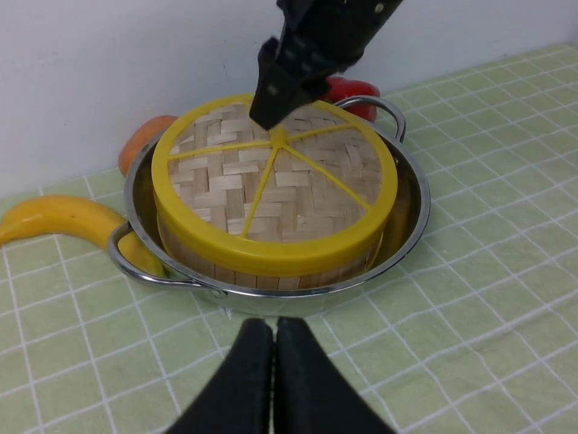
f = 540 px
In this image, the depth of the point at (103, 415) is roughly 395 millimeters.
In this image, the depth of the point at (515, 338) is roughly 477 millimeters.
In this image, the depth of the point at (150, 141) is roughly 519 millimeters.
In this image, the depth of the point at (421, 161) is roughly 647 millimeters.
